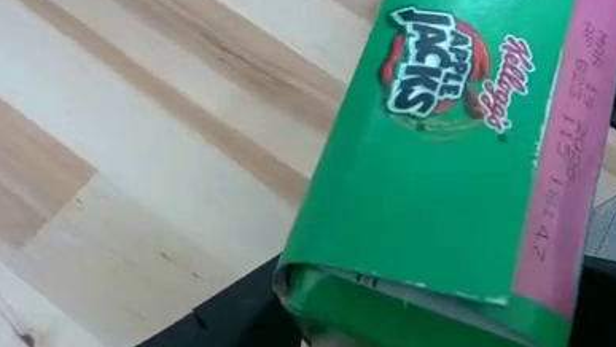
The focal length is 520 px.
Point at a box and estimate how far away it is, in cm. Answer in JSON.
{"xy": [430, 258], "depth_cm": 6.4}
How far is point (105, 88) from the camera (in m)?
0.203
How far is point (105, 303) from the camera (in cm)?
17.3
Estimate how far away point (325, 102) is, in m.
0.212
